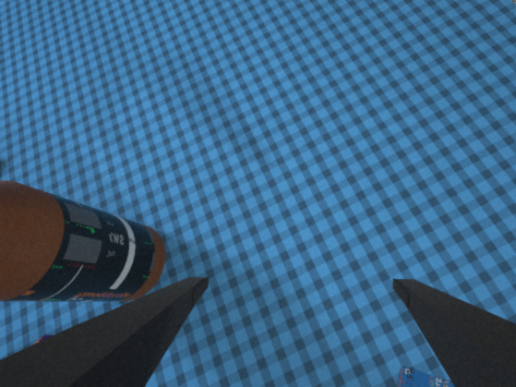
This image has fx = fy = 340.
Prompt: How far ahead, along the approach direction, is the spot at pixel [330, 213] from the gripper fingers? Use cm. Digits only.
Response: 12.0

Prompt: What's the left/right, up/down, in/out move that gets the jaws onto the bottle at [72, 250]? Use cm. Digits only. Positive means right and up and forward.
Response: (-12.8, +0.2, +4.5)

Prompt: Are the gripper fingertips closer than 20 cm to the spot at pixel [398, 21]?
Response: No.

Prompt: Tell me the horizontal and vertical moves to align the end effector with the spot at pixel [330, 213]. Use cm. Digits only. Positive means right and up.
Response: (+2.4, +1.3)

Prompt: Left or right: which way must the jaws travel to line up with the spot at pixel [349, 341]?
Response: right

